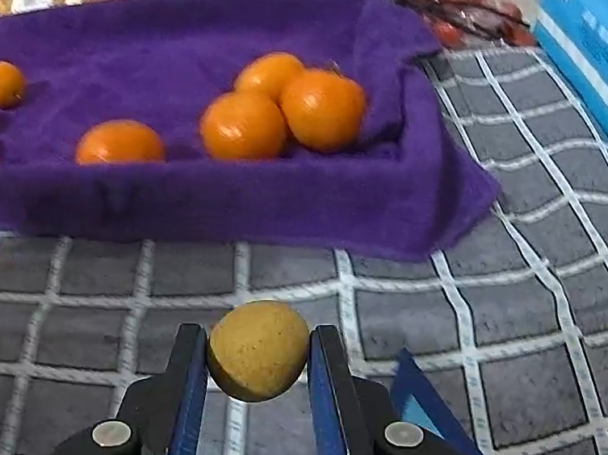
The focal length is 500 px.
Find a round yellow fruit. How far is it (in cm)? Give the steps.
Location: (258, 349)
Edges: (220, 388), (296, 312)
Size in the image = √((296 − 220)² + (388 − 312)²) = 107 px
Physical size ≈ 2.5 cm
Depth = focal length × physical size ÷ size in the image = 500 × 2.5 ÷ 107 = 11.7 cm
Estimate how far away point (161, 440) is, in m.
0.076
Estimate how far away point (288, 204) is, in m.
0.204
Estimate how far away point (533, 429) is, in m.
0.142
